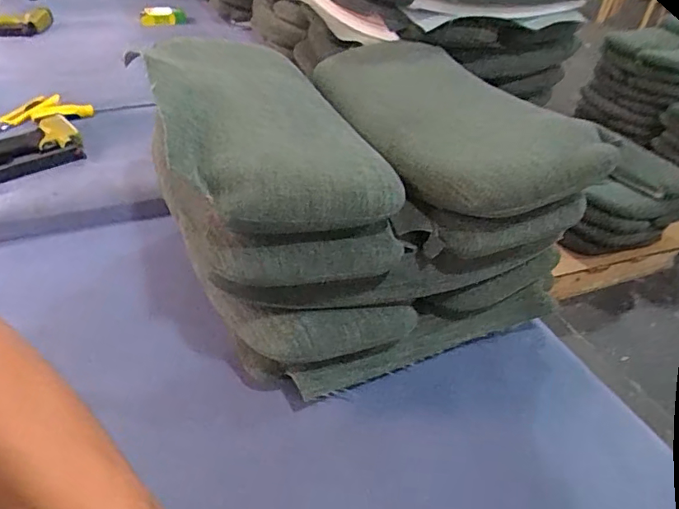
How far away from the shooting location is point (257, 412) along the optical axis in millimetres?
596

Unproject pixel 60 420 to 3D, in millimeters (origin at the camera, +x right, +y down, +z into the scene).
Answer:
(-151, 90, 278)

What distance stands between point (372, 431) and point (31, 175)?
699mm

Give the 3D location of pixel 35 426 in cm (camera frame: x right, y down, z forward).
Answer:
(-15.9, 9.0, 26.8)

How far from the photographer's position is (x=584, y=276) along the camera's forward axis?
1855 mm

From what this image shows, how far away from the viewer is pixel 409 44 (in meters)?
0.792

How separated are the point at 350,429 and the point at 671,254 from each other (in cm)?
183.6

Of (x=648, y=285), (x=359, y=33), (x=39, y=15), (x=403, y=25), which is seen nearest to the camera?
(x=403, y=25)

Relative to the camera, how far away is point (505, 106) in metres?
0.617

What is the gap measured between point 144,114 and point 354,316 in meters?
0.816

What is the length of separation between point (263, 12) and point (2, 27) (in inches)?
30.97

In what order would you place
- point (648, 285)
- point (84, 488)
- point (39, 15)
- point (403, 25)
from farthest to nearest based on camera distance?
point (648, 285) > point (39, 15) > point (403, 25) > point (84, 488)

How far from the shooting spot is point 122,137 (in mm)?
1025

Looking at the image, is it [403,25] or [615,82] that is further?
[615,82]

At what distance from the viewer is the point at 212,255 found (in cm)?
46.2

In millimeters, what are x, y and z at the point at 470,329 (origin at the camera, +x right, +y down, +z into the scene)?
(171, 97, 668)

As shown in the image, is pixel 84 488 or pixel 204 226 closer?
pixel 84 488

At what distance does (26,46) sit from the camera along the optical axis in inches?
58.66

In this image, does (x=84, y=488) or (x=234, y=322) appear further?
(x=234, y=322)

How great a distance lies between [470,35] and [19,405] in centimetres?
78.5

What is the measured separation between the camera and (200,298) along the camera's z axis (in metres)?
0.711

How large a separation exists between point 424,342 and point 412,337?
24 millimetres

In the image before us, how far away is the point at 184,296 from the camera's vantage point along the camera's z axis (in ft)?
2.373
